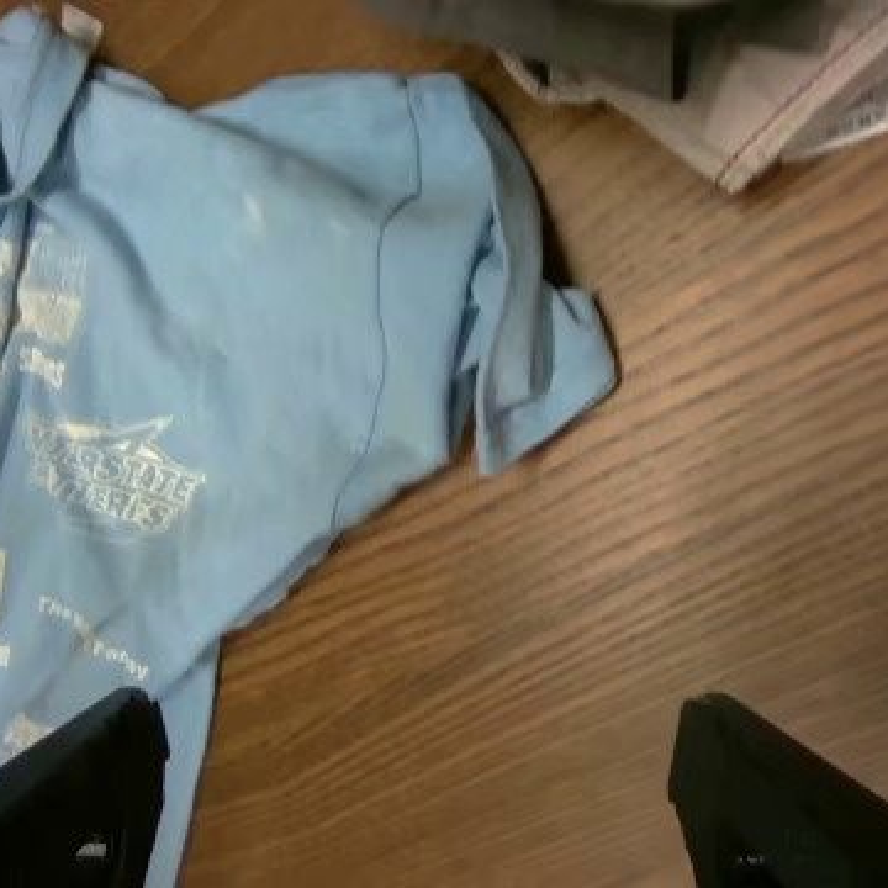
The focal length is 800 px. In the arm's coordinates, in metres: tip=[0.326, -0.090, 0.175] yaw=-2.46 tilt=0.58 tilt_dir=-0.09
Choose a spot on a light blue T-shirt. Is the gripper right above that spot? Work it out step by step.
Light blue T-shirt: pixel (154, 331)
Going straight down, the gripper lands at: (658, 532)
Error right in the picture ≈ -0.219 m
Error up in the picture ≈ 0.073 m
Picture right, in the arm's axes = (cos(yaw), sin(yaw)) = (cos(-2.46), sin(-2.46)) = (-0.777, -0.630)
Picture up, in the arm's axes = (-sin(yaw), cos(yaw)) = (0.630, -0.777)
Move = error right × picture right + error up × picture up = -0.219 × (-0.777, -0.630) + 0.073 × (0.630, -0.777) = (0.216, 0.081) m
New position = tip + move = (0.326, -0.090) + (0.216, 0.081) = (0.542, -0.009) m
Length of the move = √(0.216² + 0.081²) = 0.231 m
Lined up (within 0.02 m)? 0.231 ≥ 0.02, so no
